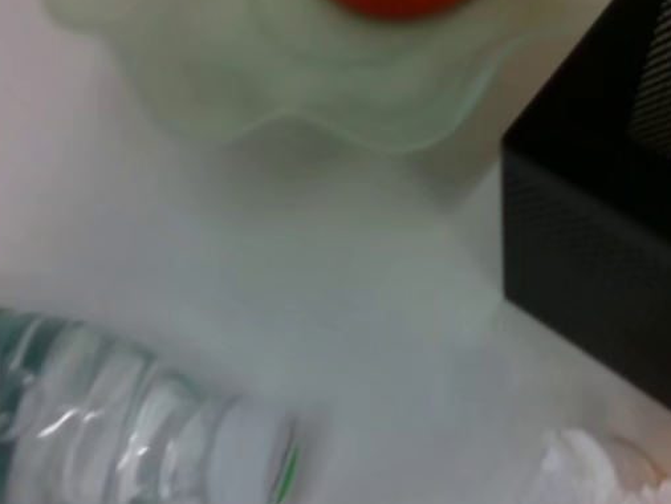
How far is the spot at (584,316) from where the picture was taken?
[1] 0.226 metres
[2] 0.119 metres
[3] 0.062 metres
[1]
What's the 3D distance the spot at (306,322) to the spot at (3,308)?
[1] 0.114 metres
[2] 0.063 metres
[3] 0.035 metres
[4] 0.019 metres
[1]
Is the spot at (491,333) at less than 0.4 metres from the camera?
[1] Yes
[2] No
[1]
